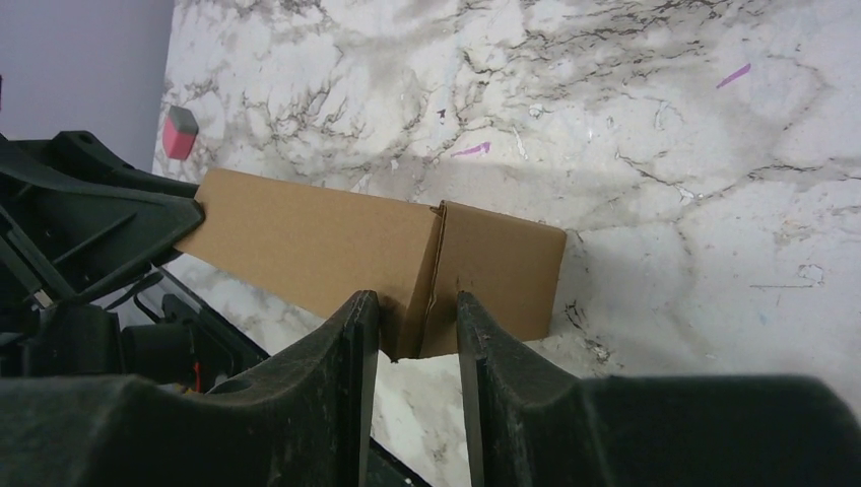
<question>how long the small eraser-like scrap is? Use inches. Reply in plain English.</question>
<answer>close to 2.3 inches</answer>
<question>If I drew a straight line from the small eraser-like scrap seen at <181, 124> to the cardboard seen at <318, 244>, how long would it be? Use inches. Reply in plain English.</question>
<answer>Around 16.2 inches.</answer>
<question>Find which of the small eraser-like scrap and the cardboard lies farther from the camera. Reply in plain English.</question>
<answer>The small eraser-like scrap, by depth.</answer>
